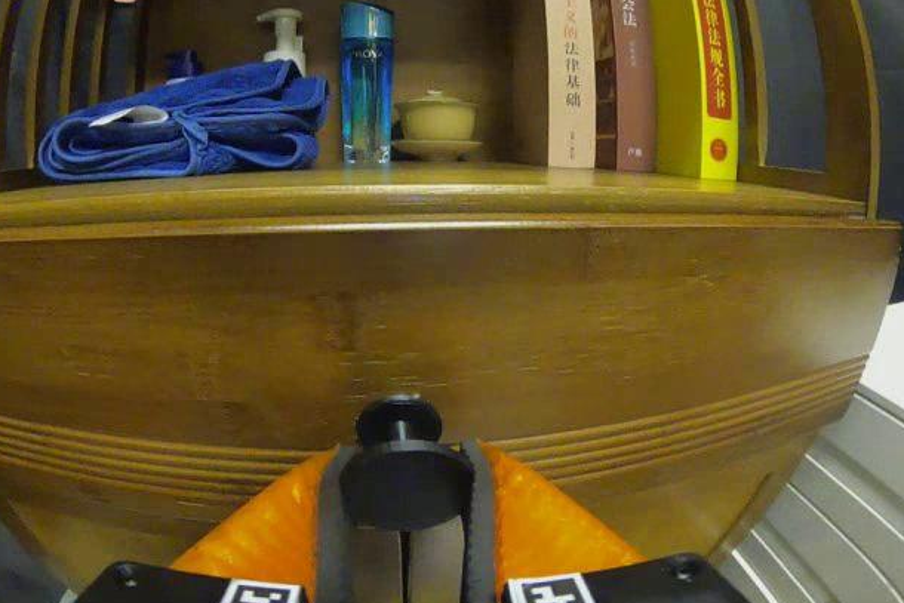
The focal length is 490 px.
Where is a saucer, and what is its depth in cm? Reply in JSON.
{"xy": [429, 147], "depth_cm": 47.6}
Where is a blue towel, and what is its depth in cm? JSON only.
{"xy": [226, 122], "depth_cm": 27.7}
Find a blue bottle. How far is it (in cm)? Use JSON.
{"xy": [363, 18], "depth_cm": 44.3}
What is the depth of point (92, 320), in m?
0.15
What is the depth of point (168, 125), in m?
0.27
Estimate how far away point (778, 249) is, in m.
0.18
